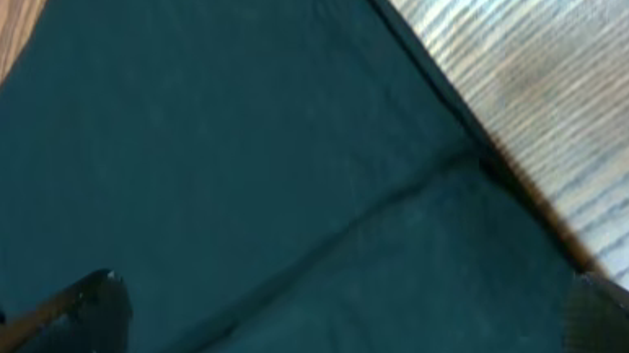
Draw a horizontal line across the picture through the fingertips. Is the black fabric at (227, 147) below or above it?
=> above
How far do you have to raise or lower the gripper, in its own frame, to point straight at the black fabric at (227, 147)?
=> down 59 mm
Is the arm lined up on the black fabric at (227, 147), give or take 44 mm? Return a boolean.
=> false
